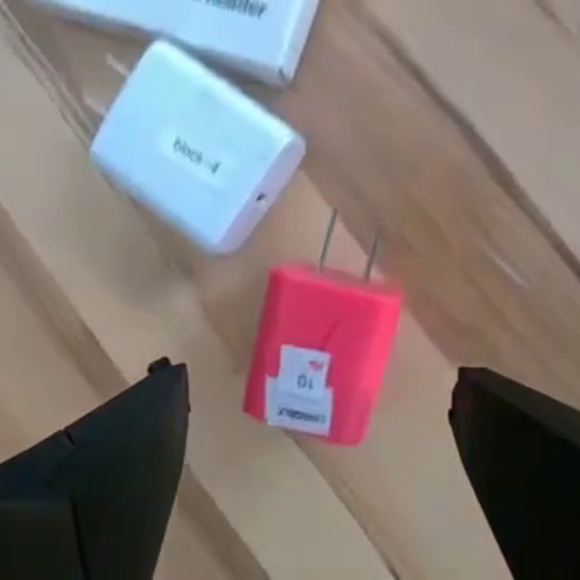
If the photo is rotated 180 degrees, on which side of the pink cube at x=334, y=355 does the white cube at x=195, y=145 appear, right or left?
Right
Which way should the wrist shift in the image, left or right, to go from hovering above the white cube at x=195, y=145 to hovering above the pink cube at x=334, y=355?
Right
